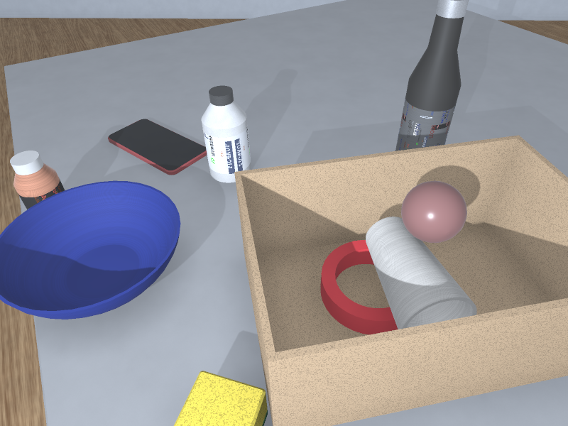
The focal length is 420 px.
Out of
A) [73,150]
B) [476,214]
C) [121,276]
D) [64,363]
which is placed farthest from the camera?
[73,150]

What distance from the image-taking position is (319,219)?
46.1 cm

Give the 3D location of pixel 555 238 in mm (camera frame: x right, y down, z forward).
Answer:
(261, 25, 405)

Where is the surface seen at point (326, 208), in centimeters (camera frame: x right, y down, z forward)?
(4.6, -0.5, 45.1)

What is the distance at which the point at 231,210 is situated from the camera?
21.41 inches

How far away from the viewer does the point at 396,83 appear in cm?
80.8

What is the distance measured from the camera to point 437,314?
38.1 cm

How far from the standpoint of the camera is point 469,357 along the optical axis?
0.31 meters

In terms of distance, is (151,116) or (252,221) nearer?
(252,221)

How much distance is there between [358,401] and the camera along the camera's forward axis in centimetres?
32.2

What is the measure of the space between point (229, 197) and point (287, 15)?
76.1cm

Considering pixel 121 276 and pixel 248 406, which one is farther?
pixel 121 276

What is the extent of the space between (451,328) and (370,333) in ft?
0.44

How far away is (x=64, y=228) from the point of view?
491 millimetres

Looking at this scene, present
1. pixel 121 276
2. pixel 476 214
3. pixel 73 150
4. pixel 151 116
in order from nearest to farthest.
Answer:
pixel 121 276 < pixel 476 214 < pixel 73 150 < pixel 151 116

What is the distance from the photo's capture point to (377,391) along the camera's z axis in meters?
0.32

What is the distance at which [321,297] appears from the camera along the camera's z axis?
435 mm

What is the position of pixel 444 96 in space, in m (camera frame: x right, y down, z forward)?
(0.183, -0.133, 0.481)

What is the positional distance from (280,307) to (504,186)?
282mm

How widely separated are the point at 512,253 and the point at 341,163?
22.7cm

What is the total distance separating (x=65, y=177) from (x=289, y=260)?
14.16 inches

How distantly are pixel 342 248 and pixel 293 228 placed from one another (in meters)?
0.06
